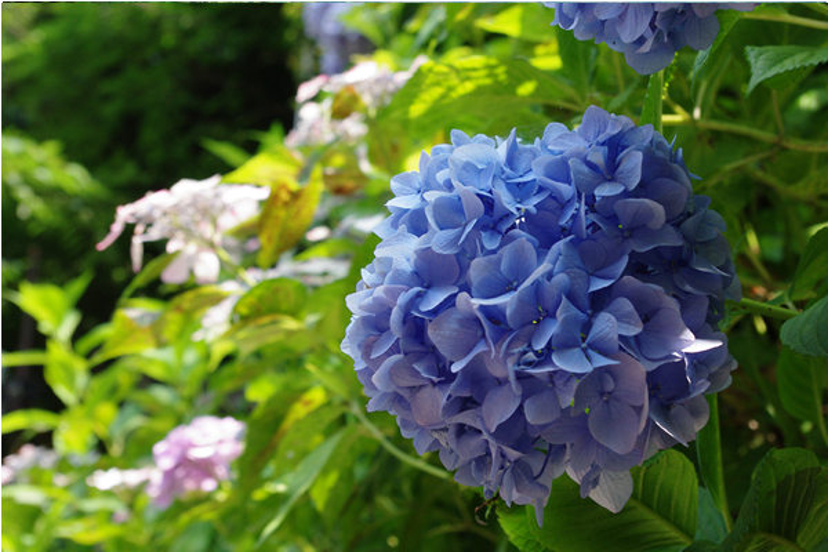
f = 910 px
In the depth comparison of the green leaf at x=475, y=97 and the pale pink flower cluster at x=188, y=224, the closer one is the green leaf.
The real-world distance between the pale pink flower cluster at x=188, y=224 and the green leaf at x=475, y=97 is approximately 241 mm.
